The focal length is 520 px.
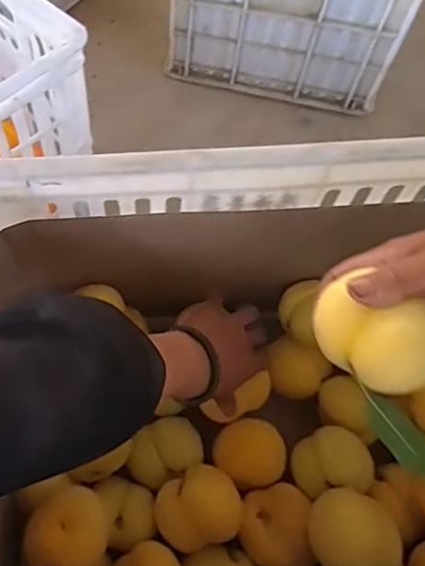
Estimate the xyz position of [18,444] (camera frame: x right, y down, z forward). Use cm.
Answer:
(-9.3, 7.3, 24.8)

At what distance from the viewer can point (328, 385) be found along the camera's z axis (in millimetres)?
596

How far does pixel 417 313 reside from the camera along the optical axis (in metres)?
0.34

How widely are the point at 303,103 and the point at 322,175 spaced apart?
0.47 meters

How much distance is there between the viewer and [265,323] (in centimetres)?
68.8

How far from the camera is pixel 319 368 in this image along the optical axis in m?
0.59

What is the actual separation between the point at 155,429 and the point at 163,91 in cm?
58.7

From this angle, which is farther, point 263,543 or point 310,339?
point 310,339

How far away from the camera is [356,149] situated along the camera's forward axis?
1.390ft

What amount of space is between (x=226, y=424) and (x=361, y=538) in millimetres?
144

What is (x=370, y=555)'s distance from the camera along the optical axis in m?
0.49

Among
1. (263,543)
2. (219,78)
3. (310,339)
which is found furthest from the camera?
(219,78)

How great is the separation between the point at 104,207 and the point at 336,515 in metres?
0.33

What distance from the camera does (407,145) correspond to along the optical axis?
0.43 metres

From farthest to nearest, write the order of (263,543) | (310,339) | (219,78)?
(219,78), (310,339), (263,543)

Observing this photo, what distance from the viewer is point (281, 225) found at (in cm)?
49.0

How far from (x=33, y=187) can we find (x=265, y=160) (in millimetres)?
188

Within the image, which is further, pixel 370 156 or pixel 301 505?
pixel 301 505

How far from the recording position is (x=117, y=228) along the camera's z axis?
0.46 meters

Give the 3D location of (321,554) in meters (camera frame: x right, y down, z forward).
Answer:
(0.081, 0.215, 0.500)

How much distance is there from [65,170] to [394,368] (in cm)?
26.2

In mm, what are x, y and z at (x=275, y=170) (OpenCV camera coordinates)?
(47, -94, 424)

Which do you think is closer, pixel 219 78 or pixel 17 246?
pixel 17 246
